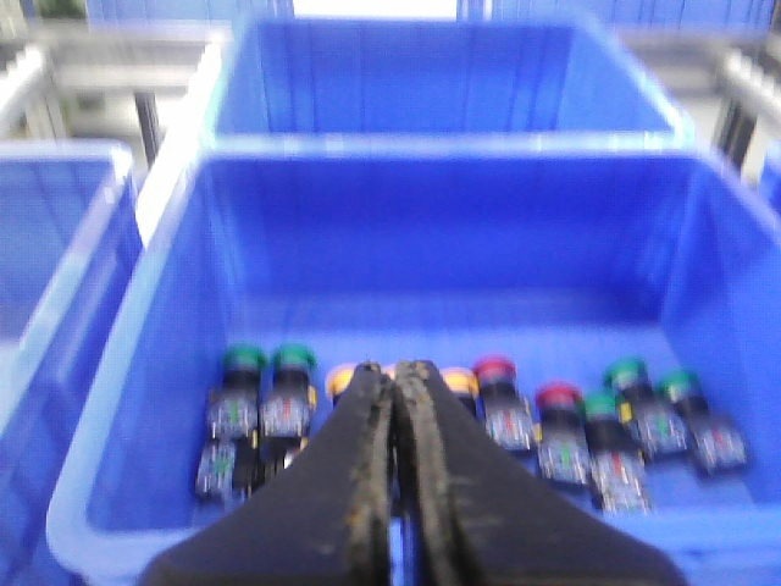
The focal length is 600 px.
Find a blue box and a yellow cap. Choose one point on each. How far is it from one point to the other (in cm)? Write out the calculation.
Blue box: at (319, 78), depth ≈ 77.2 cm
Yellow cap: at (461, 381), depth ≈ 47.3 cm
Gap in the image plane ≈ 36.4 cm
Depth gap = 77.2 - 47.3 = 29.9 cm
Total distance = sqrt(gap in the image plane^2 + depth gap^2) = sqrt(36.4^2 + 29.9^2) = 47.1 cm
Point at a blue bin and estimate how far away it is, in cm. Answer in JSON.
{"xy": [66, 192], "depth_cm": 48.3}
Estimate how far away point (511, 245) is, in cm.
54.9
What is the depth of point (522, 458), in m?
0.443
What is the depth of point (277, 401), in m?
0.451
